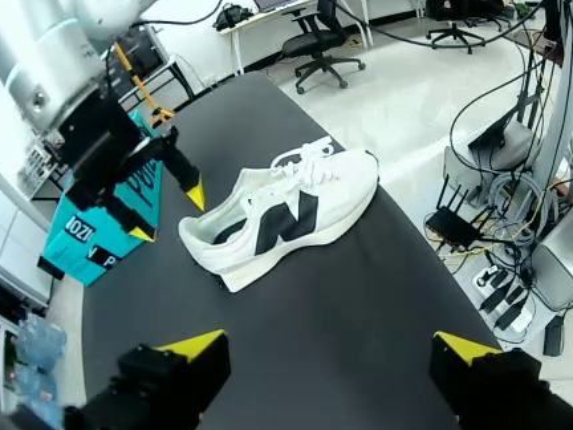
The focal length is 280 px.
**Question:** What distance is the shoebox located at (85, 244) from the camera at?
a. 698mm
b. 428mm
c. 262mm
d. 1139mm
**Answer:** b.

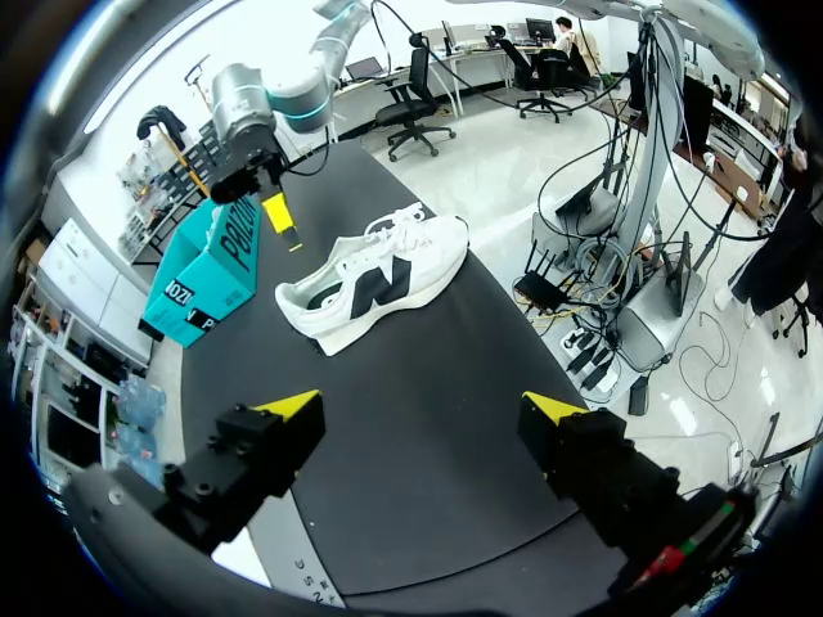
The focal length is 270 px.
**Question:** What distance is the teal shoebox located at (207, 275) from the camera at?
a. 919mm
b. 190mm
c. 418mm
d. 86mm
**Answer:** c.

